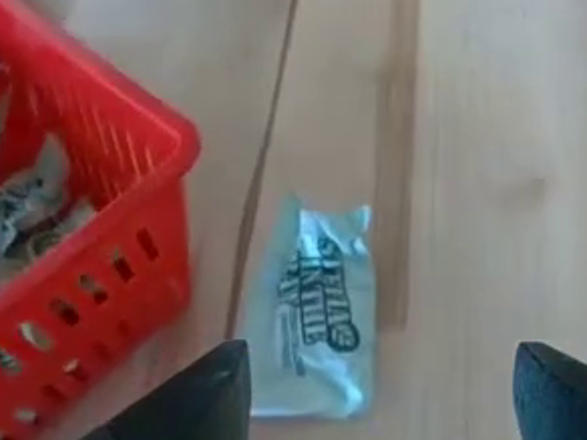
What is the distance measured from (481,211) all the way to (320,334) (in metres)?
0.058

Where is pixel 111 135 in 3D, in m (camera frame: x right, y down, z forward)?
(-0.042, -0.019, 0.155)

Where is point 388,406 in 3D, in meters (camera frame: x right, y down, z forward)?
(0.022, 0.043, 0.148)

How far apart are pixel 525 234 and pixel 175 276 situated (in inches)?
3.59

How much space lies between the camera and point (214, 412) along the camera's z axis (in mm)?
81

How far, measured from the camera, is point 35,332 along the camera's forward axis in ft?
0.407

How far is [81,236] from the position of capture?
117mm

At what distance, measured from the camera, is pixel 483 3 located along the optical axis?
0.226 m

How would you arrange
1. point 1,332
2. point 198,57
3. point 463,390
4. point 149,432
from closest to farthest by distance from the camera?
1. point 149,432
2. point 1,332
3. point 463,390
4. point 198,57

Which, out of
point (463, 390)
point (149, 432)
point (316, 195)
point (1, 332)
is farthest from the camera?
point (316, 195)

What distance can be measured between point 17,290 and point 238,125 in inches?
4.26

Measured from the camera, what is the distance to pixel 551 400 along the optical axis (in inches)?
3.46

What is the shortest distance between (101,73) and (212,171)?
0.060m

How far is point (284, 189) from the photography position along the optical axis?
19.0 centimetres

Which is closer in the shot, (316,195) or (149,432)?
(149,432)

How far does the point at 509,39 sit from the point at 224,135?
0.099m

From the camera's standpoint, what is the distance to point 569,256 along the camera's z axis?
6.47 inches

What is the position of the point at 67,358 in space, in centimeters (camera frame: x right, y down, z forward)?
(-4.8, 3.0, 14.1)

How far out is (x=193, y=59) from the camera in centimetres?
22.9

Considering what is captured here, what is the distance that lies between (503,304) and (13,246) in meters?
0.121

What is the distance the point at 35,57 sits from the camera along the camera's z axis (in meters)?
0.163

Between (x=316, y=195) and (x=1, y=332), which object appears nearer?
(x=1, y=332)

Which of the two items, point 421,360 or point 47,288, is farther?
point 421,360
